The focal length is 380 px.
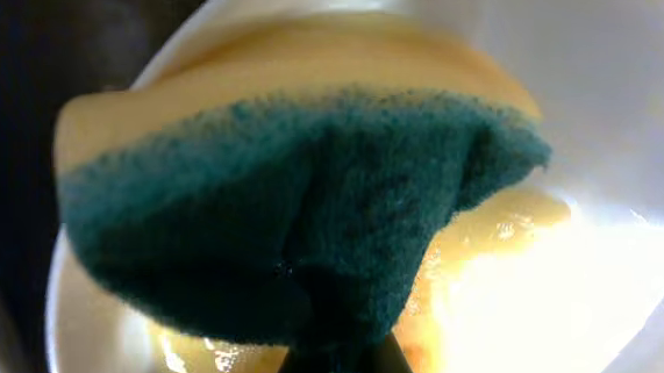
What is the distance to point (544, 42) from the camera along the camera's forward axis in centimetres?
7.8

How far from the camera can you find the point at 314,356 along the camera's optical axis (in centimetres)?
7.1

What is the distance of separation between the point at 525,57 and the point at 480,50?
0.41 inches

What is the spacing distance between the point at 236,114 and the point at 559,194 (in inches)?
3.22

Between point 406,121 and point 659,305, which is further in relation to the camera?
point 659,305

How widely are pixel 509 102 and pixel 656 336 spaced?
0.331ft

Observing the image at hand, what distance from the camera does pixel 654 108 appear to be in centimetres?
8.6

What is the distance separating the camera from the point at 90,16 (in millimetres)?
65

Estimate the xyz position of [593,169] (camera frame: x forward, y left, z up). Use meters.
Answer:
(0.093, -0.067, 0.004)

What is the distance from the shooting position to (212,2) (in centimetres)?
6.7

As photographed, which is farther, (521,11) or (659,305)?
(659,305)

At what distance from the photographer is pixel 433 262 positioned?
9.5 cm

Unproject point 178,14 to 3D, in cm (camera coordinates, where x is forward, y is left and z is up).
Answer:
(6.7, 2.7, 3.0)

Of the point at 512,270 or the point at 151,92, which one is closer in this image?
the point at 151,92

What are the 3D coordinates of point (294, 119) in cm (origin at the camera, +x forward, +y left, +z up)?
(7.5, 0.7, 1.3)

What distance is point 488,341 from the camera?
0.109 metres

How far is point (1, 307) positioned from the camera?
0.270 feet

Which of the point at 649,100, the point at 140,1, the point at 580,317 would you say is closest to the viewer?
the point at 140,1

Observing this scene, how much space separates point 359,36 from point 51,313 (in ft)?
0.287

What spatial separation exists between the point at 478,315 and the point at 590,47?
73 millimetres

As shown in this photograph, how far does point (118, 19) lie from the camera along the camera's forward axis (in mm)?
66

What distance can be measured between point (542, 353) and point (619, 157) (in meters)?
0.064

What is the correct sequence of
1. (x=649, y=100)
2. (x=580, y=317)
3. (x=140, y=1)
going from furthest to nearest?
(x=580, y=317), (x=649, y=100), (x=140, y=1)
